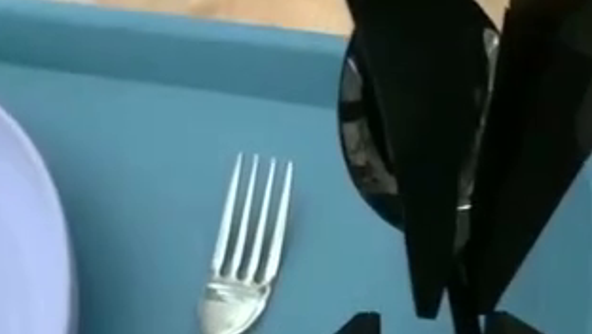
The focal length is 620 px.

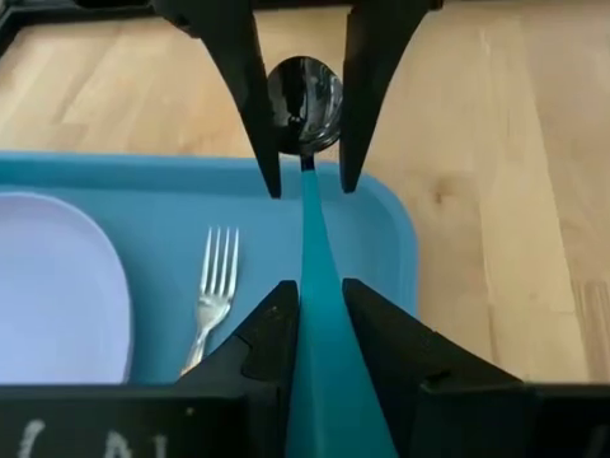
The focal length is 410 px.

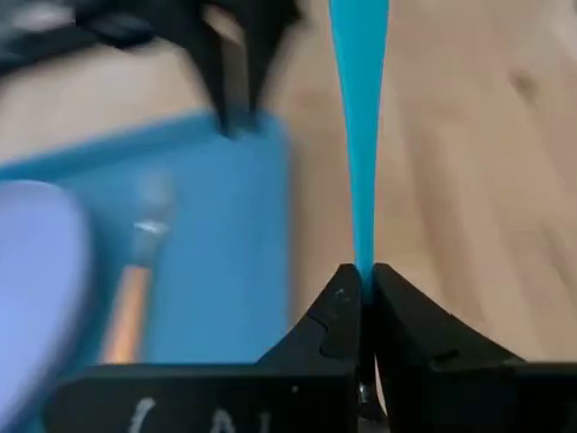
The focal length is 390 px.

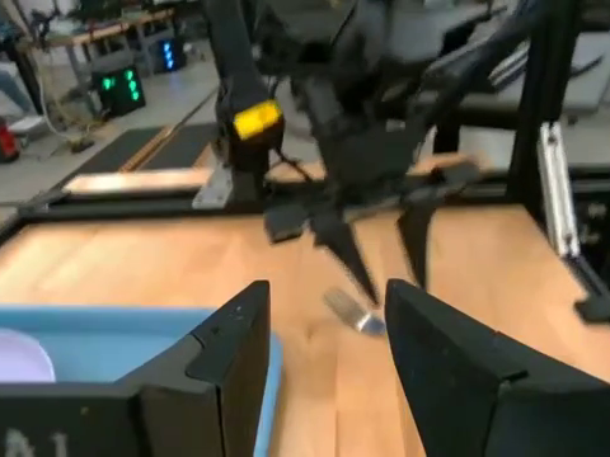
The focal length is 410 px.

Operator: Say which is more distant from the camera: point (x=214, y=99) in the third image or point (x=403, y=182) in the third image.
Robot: Point (x=403, y=182) in the third image.
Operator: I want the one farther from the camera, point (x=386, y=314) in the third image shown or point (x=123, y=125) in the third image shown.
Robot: Point (x=123, y=125) in the third image shown.
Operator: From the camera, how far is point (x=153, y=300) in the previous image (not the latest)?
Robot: 31.1 centimetres.
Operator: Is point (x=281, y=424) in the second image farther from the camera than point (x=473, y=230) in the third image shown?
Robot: No.
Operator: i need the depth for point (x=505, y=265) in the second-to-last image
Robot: 22.7 centimetres.
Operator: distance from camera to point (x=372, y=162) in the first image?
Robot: 11.4 centimetres.
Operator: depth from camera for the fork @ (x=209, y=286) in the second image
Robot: 26.9 centimetres.
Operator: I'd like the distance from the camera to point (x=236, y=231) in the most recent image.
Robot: 55.5 centimetres.
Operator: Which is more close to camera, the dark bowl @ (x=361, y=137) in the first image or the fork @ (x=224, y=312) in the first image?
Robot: The dark bowl.
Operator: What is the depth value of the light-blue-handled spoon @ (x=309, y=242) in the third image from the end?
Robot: 11.4 centimetres.
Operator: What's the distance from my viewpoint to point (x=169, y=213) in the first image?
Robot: 23.8 centimetres.
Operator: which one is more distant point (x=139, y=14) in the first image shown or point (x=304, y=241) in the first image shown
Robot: Point (x=139, y=14) in the first image shown.
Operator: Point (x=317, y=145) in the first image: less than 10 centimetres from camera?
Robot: No.
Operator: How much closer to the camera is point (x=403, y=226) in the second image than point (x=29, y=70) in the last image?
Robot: 364.6 centimetres.
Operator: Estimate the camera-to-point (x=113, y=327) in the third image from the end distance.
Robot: 25.0 centimetres.
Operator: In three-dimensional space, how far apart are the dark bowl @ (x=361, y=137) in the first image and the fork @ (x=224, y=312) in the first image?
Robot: 11.7 centimetres.
